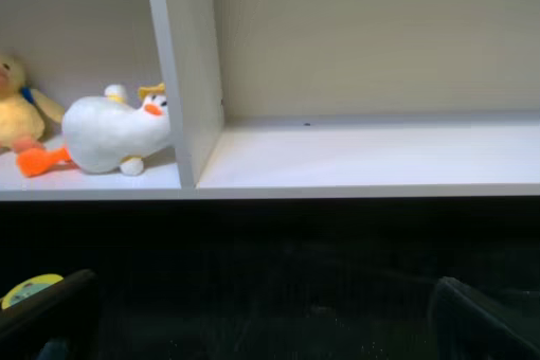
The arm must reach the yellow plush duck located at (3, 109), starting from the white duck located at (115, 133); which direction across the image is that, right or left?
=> Left.
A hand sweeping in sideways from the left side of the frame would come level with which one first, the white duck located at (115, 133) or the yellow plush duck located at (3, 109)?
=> The yellow plush duck.
